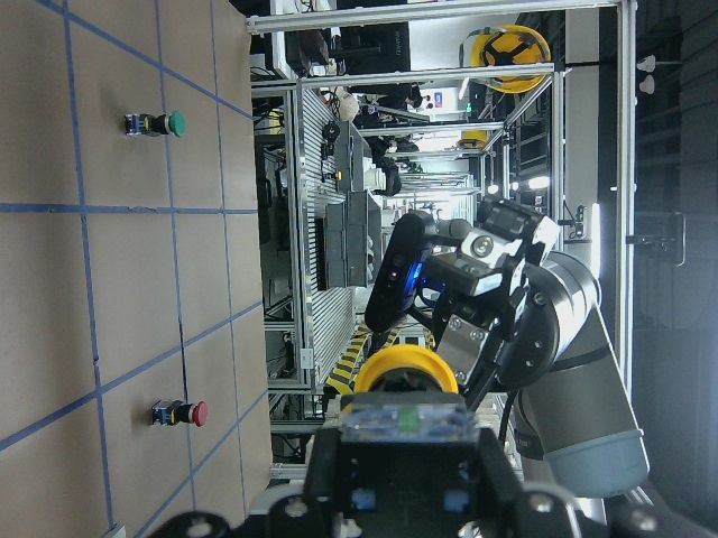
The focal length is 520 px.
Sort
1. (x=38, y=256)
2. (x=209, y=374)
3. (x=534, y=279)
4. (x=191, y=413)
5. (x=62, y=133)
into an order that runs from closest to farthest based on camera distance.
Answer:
(x=534, y=279)
(x=38, y=256)
(x=62, y=133)
(x=191, y=413)
(x=209, y=374)

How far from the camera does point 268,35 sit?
61.23 inches

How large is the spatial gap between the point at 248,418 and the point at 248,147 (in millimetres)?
668

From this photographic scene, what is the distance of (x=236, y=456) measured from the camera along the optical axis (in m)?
1.165

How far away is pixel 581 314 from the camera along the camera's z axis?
0.365m

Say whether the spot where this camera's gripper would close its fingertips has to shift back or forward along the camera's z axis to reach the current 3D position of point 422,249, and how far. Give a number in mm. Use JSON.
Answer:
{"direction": "forward", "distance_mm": 163}

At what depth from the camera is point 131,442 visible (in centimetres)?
75.9

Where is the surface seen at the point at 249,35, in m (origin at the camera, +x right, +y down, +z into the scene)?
(-0.287, -0.602, 1.325)

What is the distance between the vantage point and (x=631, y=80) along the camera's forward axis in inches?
52.83

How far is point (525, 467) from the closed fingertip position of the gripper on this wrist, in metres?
0.371

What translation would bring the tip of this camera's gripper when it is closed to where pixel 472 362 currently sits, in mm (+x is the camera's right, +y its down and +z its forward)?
(40, -14, 84)

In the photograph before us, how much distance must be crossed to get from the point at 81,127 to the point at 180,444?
1.792 ft

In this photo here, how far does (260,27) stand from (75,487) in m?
1.087

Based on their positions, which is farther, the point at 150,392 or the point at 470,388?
the point at 150,392

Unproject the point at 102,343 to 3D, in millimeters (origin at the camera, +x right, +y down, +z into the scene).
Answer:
(-346, 97, 694)

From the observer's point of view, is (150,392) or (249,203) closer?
(150,392)

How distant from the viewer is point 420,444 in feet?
0.421

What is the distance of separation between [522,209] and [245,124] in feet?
3.816

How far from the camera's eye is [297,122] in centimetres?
190.0

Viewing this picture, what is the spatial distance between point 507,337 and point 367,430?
5.27 inches

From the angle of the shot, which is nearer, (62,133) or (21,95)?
(21,95)

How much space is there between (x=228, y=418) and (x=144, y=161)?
1.925 ft

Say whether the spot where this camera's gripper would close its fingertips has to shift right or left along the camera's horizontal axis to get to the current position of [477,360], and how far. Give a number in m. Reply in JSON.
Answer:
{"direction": "right", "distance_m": 0.042}

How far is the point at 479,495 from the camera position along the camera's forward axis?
13.3cm

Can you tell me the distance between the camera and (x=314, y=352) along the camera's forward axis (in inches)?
81.67

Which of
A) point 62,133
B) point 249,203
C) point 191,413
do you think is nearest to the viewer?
point 62,133

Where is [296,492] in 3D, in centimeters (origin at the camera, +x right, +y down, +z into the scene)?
(-1.6, 5.3, 12.5)
